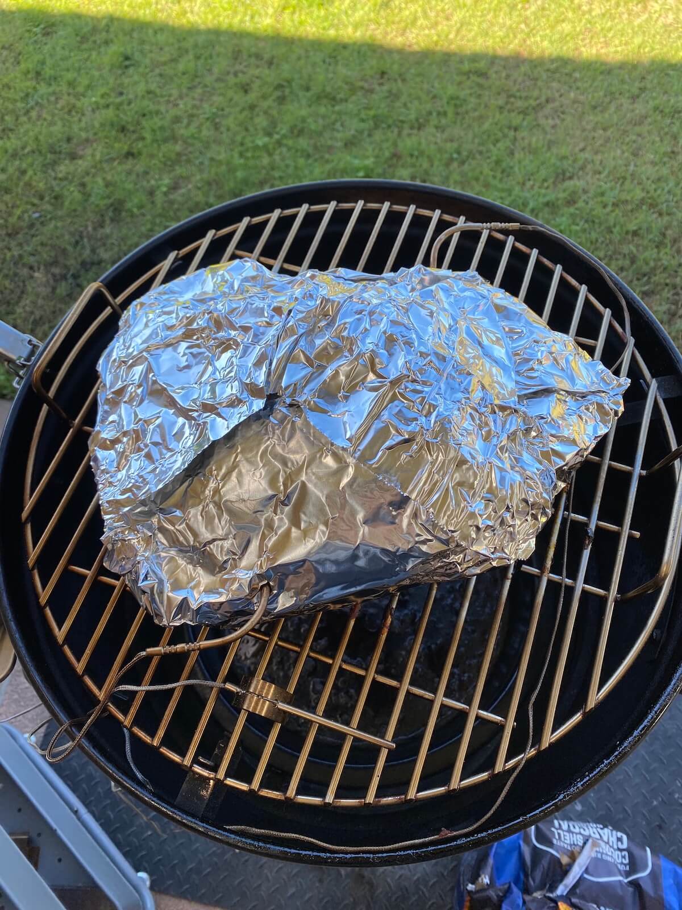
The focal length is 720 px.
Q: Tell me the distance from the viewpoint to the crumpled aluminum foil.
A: Approx. 0.431 m
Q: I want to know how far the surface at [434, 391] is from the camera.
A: Approx. 0.443 m
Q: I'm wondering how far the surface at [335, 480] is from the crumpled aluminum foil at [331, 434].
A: Approx. 0.028 m
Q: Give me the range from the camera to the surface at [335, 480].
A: Approx. 0.430 m
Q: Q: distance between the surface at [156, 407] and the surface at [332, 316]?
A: Approx. 0.128 m
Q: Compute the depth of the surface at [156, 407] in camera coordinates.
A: Approx. 0.464 m
